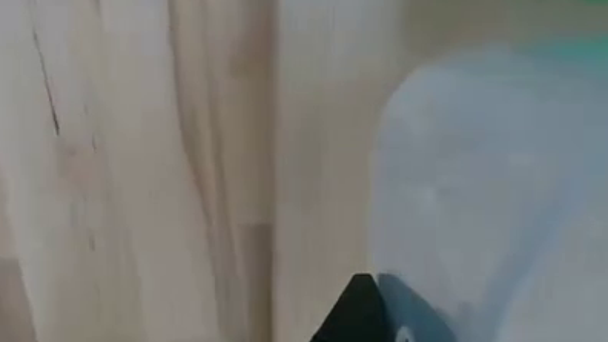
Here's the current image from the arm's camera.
The z-distance from the camera to point (143, 215) is 8.1 inches.
Taking depth into account, point (370, 14) and point (115, 36) are 3.7 inches apart.
Point (289, 186) lies at roughly 6.7 inches from the camera.
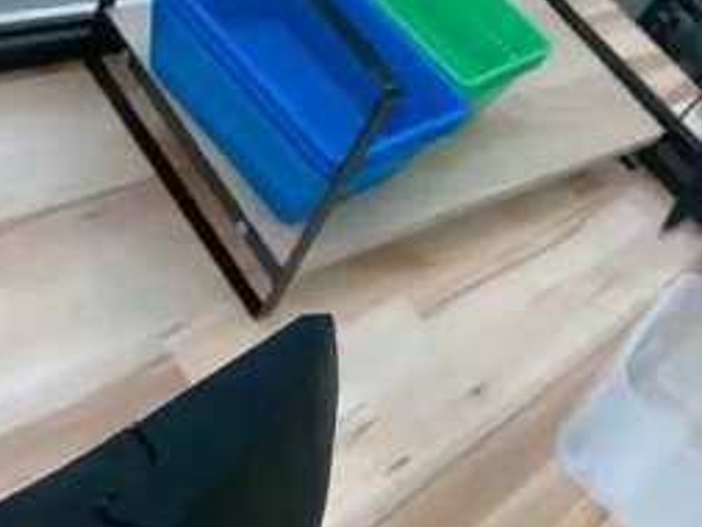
The z-distance from the camera to point (675, 187) is 29.9 inches.
Taking depth into account, point (442, 212) and point (437, 12) are 6.1 inches apart.
Point (242, 398) lies at roughly 3.3 inches from the camera.
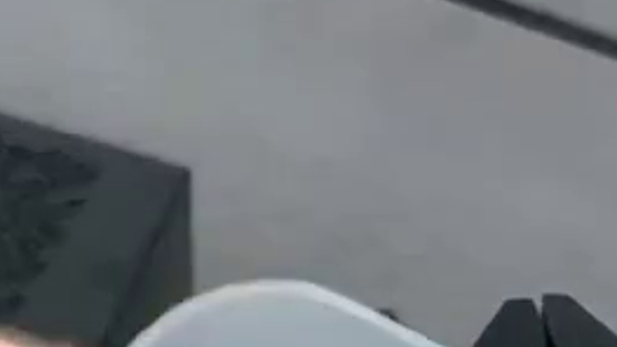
The z-distance from the camera to point (606, 195) is 17.8 inches.
Taking depth into account, point (606, 195) and point (343, 151) are 6.5 inches apart.
Point (385, 87) lies at roughly 18.9 inches from the camera.
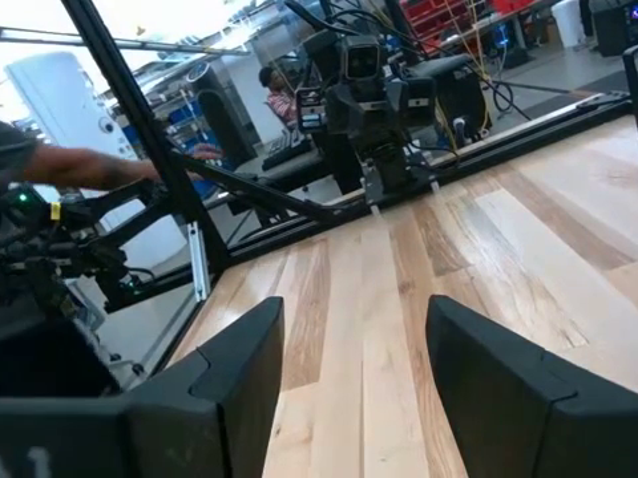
The z-distance from the camera to point (255, 372) is 2.9 inches.
Taking depth into account, point (445, 312) and point (255, 372) are 1.7 inches apart.
Point (489, 325) lies at roughly 3.4 inches from the camera.
